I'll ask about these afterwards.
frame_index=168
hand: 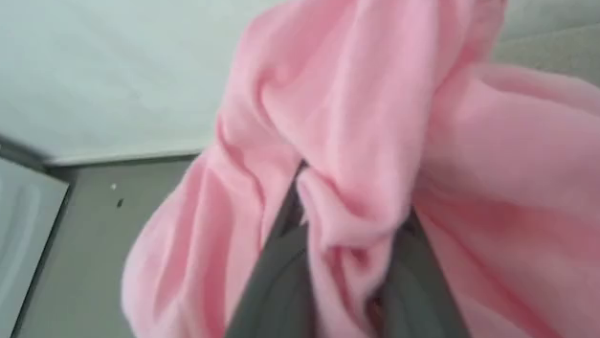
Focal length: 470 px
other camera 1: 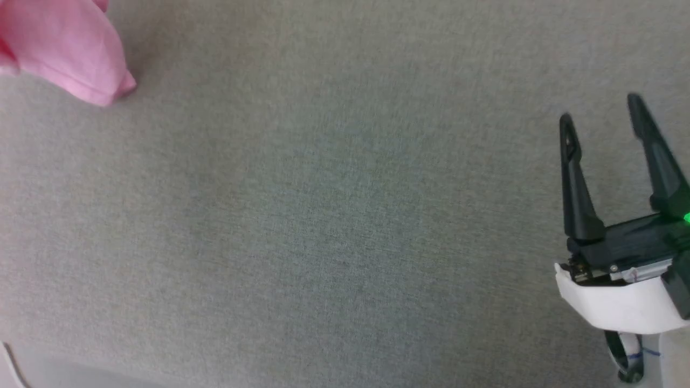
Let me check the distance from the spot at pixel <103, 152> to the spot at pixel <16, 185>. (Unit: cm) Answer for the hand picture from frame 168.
21.6 cm
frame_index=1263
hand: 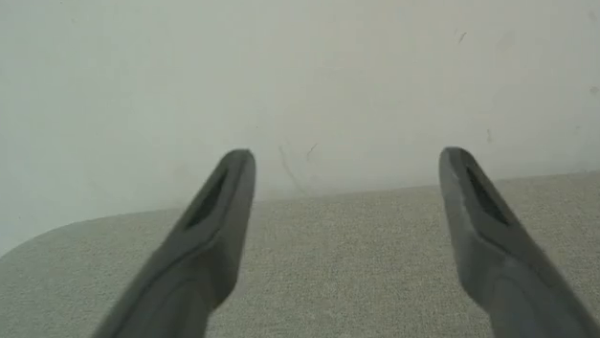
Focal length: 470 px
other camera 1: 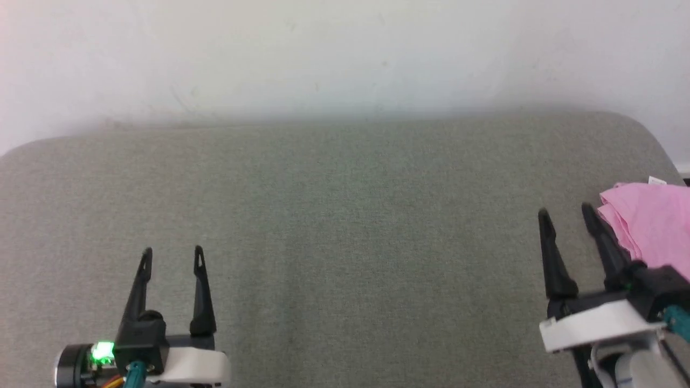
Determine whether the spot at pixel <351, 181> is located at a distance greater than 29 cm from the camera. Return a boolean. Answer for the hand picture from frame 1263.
true
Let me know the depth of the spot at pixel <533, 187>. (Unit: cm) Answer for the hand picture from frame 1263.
40.6 cm
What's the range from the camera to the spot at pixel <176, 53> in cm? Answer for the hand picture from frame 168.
58.8 cm
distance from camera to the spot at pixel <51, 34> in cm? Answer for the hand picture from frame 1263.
55.5 cm
